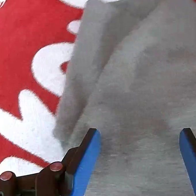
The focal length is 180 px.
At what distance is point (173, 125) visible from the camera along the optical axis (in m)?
0.150

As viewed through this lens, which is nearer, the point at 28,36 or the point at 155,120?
the point at 155,120

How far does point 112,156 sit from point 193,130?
0.078 meters

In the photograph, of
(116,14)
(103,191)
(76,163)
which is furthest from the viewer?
(116,14)

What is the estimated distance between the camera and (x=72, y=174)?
81 mm

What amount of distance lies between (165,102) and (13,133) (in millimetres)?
172

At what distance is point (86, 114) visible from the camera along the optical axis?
0.553ft

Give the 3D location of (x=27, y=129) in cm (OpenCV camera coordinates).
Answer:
(-8.1, 3.6, 18.9)

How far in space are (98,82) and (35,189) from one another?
0.123m

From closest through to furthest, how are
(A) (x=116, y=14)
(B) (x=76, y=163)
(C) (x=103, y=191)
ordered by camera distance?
(B) (x=76, y=163) → (C) (x=103, y=191) → (A) (x=116, y=14)

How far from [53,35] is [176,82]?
0.541ft

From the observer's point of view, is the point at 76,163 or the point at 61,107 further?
the point at 61,107

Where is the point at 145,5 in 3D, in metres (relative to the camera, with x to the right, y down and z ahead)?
(0.056, -0.119, 0.200)

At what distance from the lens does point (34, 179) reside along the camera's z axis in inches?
3.26

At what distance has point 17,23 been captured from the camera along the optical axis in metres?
0.255

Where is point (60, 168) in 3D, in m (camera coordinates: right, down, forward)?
(-0.020, 0.035, 0.086)

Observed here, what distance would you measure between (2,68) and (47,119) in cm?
11.1

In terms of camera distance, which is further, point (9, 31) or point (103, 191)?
point (9, 31)

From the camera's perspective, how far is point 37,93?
0.656 feet

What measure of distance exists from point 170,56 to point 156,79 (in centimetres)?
3.2

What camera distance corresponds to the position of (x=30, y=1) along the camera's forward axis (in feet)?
0.884

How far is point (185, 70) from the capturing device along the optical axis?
0.168m

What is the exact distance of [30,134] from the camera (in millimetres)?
187
